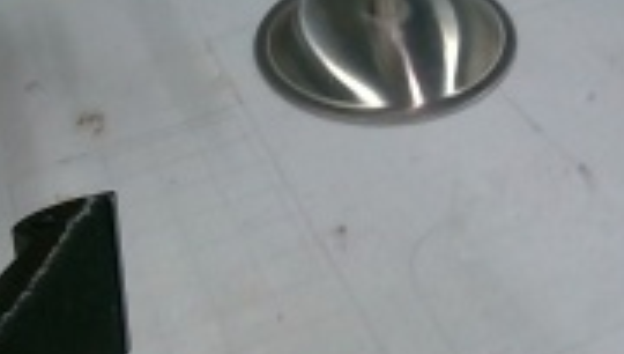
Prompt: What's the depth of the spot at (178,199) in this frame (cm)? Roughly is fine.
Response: Estimated at 36 cm.

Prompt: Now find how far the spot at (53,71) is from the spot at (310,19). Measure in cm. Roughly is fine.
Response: The distance is about 15 cm.

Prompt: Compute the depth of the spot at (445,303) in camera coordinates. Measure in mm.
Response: Maybe 307 mm.

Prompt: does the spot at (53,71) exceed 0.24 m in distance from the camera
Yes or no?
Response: Yes

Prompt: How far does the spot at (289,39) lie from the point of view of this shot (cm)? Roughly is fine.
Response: 43 cm or so.

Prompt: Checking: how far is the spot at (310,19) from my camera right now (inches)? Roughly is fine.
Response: Its depth is about 17 in.

